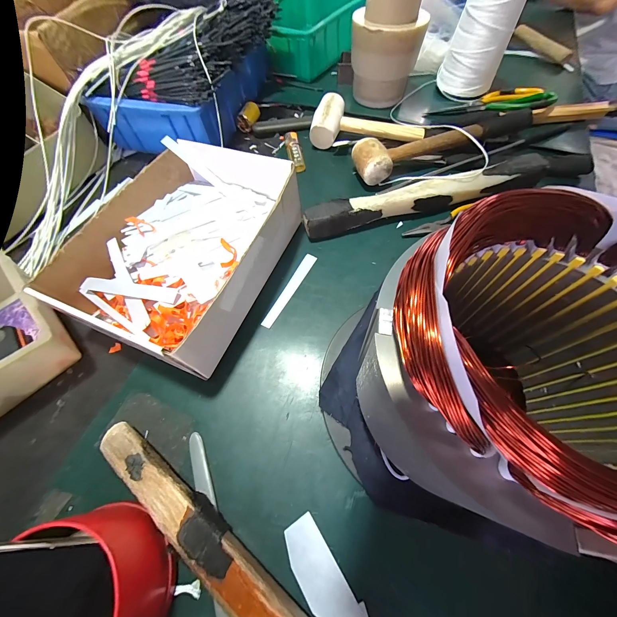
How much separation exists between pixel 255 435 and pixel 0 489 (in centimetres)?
23.7

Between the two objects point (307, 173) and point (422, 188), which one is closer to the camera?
point (422, 188)

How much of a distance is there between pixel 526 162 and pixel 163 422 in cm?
52.0

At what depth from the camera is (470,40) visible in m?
0.413

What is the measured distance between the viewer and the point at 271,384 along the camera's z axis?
0.269 meters

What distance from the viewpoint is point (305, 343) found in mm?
288

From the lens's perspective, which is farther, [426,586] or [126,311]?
[126,311]

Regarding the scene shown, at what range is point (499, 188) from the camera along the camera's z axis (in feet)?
1.145

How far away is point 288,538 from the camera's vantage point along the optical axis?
0.695 feet

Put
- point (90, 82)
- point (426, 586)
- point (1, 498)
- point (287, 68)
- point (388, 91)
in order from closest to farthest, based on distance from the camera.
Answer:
point (426, 586), point (1, 498), point (90, 82), point (388, 91), point (287, 68)

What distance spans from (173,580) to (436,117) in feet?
2.180

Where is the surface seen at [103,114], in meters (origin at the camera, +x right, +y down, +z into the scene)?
(-0.315, -0.297, 0.411)

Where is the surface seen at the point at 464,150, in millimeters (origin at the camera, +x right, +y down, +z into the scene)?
(226, -230, 389)

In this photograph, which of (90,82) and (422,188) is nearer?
(422,188)

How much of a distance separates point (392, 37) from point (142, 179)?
1.309 ft

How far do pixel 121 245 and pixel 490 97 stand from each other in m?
0.603

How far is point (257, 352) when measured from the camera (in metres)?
0.284

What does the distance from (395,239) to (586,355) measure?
22.4 cm

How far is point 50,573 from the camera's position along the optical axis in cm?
17.1

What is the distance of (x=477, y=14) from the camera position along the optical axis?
39.2cm

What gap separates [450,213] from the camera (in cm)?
35.4

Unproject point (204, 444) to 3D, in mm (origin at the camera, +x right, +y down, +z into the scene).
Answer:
(-96, 125, 247)

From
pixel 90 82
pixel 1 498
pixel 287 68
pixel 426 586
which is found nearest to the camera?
pixel 426 586
